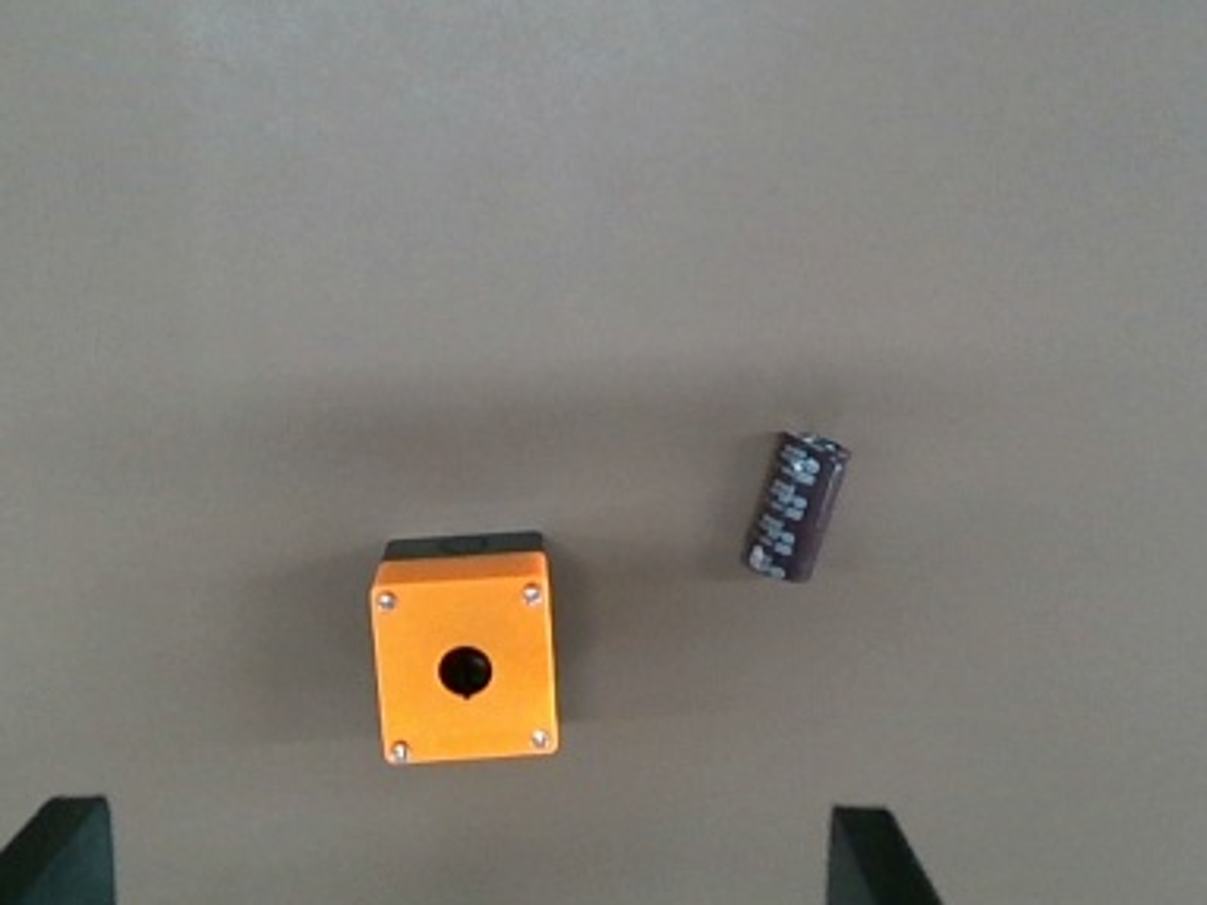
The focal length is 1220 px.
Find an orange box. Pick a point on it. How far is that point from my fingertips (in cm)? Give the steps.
Where the fingertips would meet: pixel (482, 837), depth ≈ 16.4 cm
Orange box: pixel (461, 600), depth ≈ 49.1 cm
Ahead = object depth - fingertip depth = 49.1 - 16.4 = 32.7 cm
Right of the fingertips ≈ -3.0 cm
Down from the fingertips ≈ 2.4 cm
Distance = sqrt(ahead^2 + right^2 + down^2) = sqrt(32.7^2 + (-3.0)^2 + 2.4^2) = 32.9 cm
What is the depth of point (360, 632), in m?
0.556
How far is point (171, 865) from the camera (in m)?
0.575
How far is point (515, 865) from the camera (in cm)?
58.2
